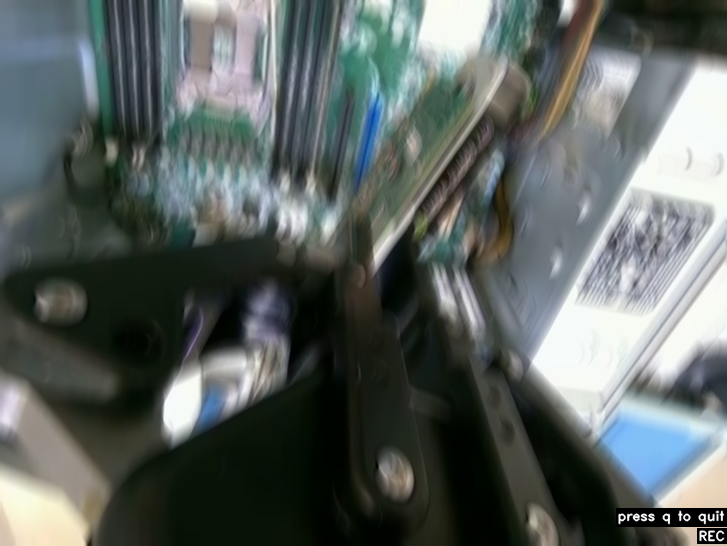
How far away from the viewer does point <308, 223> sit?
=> I'd estimate 15.6 in.
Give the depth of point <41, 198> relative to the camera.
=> 11.4 in.
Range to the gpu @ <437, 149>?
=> That's 5.3 in.
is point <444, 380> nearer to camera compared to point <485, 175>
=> Yep.
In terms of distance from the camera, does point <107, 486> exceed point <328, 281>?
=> Nope.
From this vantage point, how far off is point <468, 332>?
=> Somewhere near 4.7 in.
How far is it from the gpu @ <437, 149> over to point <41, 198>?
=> About 11.0 in.
